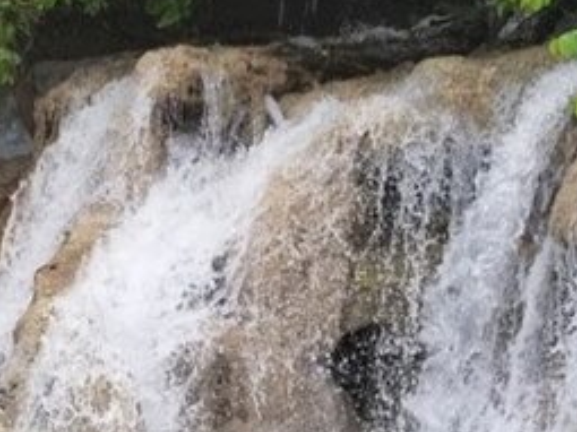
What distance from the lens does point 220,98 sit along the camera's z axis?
26.9 ft

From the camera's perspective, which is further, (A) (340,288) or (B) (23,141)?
(B) (23,141)

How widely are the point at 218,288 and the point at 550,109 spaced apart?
5.77ft

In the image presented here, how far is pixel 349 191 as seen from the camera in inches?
279

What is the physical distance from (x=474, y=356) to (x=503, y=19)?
3.73 m

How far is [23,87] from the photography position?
1019 cm

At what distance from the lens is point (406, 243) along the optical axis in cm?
703

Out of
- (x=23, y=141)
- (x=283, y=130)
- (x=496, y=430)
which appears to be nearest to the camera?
(x=496, y=430)

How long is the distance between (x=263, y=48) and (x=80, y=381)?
9.11ft

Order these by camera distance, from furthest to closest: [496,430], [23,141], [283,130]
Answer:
[23,141] > [283,130] > [496,430]

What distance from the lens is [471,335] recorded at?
6.79 meters

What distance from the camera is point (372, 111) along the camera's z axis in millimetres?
7233

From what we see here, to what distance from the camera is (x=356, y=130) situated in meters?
7.19

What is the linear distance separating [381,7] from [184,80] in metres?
4.15

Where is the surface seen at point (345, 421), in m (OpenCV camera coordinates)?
(0.26, 0.94, 6.83)

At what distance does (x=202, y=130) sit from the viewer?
819cm

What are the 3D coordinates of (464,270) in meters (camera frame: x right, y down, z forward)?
(0.81, 0.25, 6.88)

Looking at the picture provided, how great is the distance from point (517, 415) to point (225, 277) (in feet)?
5.22

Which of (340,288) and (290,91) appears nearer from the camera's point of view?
(340,288)

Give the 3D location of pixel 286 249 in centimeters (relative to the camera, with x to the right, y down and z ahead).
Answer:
(-1, 16, 704)

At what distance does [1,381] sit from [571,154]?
9.39 ft

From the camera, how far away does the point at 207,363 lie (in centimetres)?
691

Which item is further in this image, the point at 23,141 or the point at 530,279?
the point at 23,141
